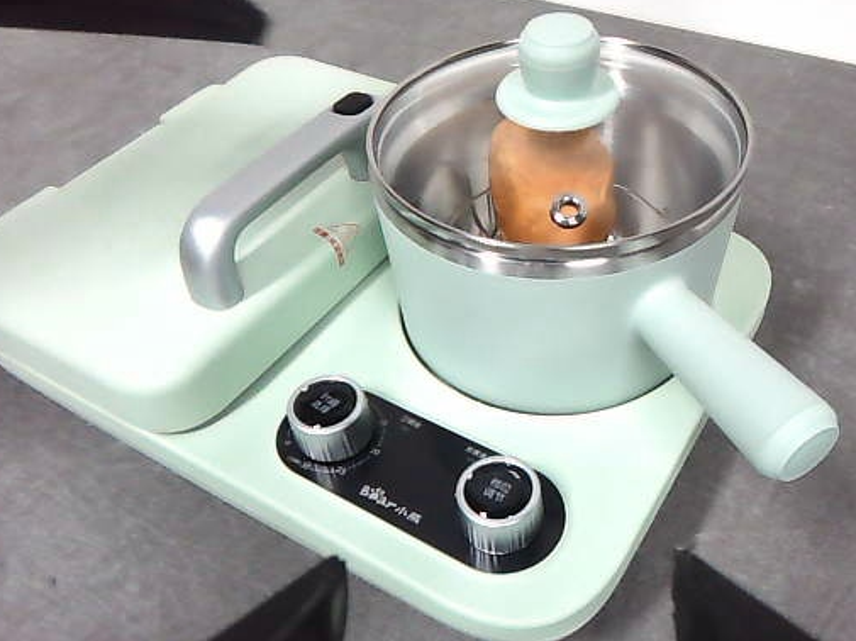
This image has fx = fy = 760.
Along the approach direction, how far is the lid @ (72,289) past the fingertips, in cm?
The lid @ (72,289) is 24.4 cm ahead.
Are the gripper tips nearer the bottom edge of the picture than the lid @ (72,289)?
Yes.
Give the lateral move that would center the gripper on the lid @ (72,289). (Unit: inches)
7.9 in to the left, approximately.
